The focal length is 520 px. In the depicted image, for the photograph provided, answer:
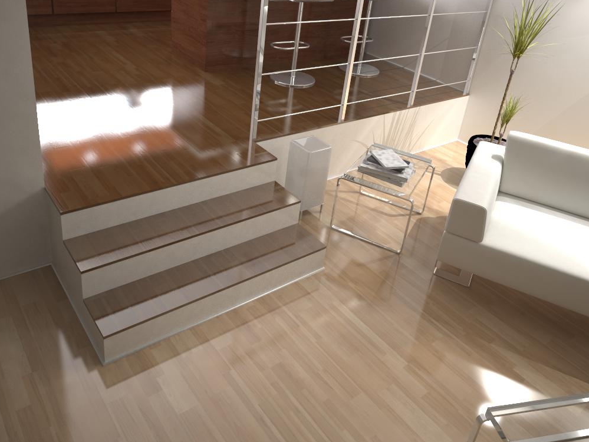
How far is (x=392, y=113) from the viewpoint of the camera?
3879 millimetres

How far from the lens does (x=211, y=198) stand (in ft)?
9.30

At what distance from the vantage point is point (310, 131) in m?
3.42

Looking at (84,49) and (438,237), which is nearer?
(438,237)

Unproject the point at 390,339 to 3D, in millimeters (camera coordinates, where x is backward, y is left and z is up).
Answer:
(-2557, -450, -550)

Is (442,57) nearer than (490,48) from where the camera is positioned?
No

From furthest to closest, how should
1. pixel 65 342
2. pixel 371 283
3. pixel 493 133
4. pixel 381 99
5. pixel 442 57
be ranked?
pixel 442 57
pixel 381 99
pixel 493 133
pixel 371 283
pixel 65 342

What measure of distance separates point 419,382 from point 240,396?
0.77 meters

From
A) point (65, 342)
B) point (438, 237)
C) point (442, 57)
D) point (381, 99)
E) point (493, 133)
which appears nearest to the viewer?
point (65, 342)

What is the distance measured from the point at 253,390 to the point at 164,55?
10.5 feet

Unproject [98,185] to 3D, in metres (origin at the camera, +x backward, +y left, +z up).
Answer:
(-2.53, 0.96, 0.17)

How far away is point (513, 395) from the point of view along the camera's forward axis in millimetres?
2375

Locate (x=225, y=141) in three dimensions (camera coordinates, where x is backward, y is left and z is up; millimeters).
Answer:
(-3103, 420, 483)

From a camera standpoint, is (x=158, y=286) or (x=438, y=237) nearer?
(x=158, y=286)

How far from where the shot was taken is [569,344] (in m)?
2.67

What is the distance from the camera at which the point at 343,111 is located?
3.54 m

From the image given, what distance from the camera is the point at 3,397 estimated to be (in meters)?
2.08

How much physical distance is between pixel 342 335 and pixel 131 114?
6.25 feet

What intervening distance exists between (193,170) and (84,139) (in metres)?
0.70

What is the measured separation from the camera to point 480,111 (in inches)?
173

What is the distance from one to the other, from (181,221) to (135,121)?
0.95 metres

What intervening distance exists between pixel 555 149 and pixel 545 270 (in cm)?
77

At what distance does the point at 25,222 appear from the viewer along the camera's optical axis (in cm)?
251
